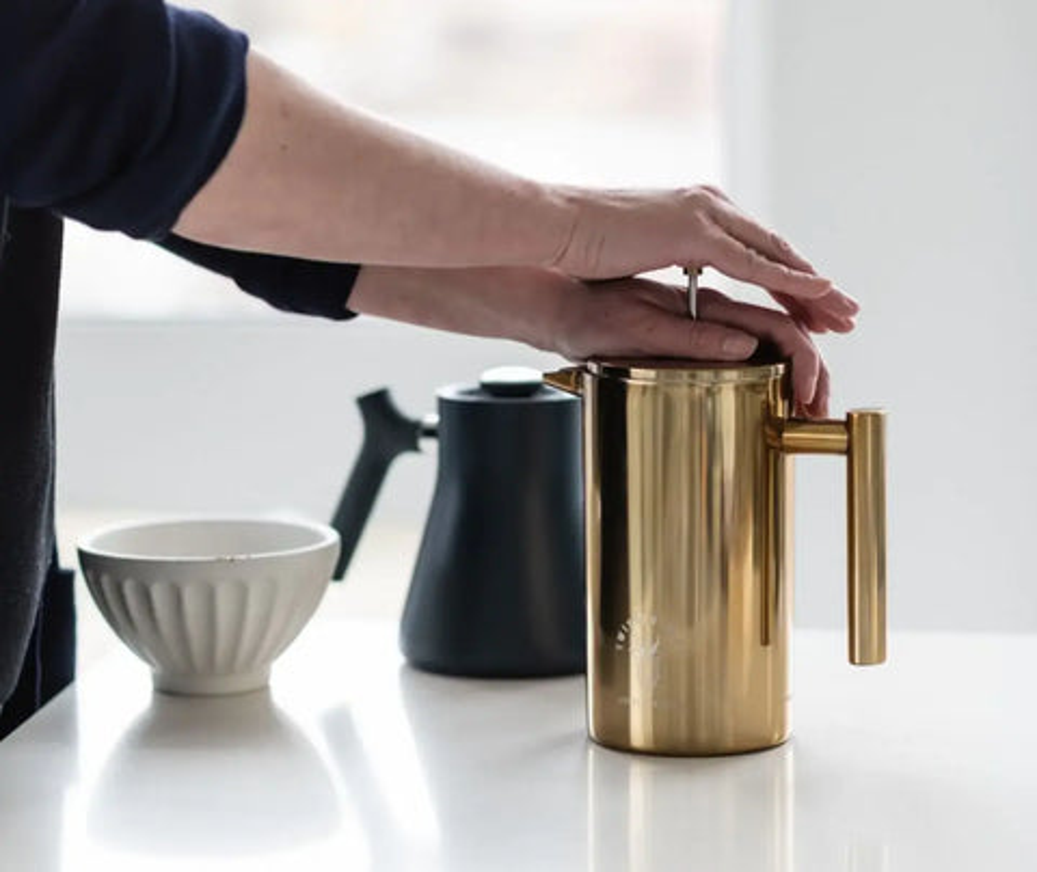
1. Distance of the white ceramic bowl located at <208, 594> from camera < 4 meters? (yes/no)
yes
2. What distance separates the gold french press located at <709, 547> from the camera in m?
1.70
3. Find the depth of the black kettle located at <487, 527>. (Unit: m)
1.88
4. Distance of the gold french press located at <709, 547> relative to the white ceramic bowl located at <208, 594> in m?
0.30
